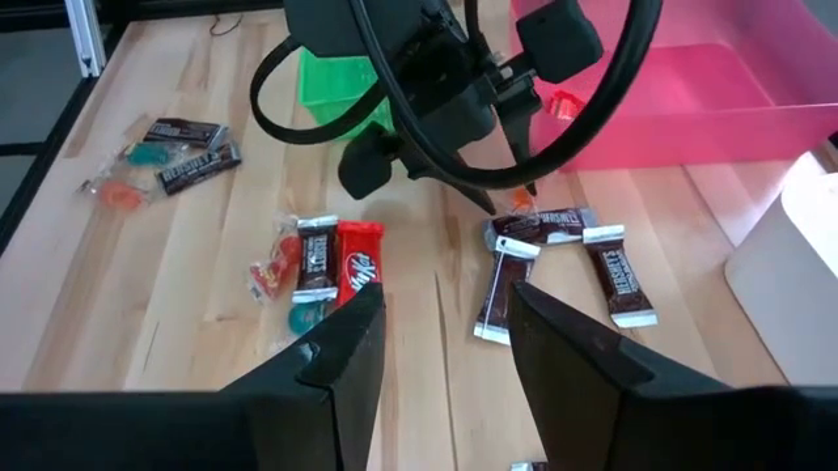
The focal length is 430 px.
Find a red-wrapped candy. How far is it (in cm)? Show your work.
Location: (359, 234)
Edges: (341, 263), (381, 264)
Size in the image = √((381 - 341)² + (264 - 263)²) = 40 px
Physical size ≈ 2.9 cm
Distance from the camera = focal length × physical size / size in the image = 430 × 2.9 / 40 = 31.2 cm
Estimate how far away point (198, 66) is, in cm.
48.5
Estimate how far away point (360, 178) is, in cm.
29.5
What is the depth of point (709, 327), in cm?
28.8
